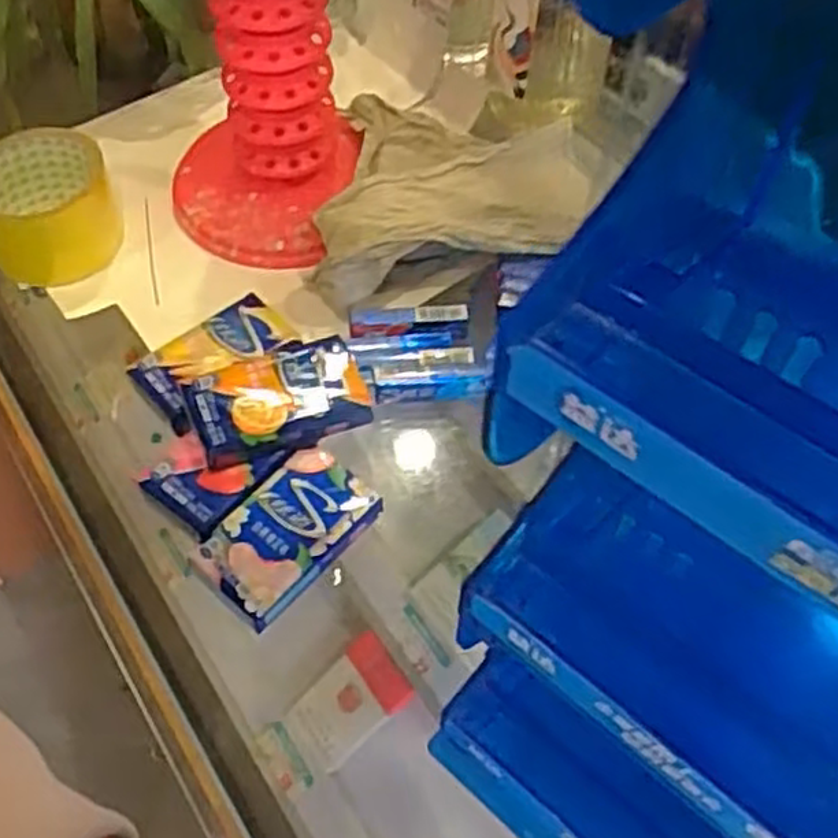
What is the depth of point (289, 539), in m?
0.461
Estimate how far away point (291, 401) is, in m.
0.486
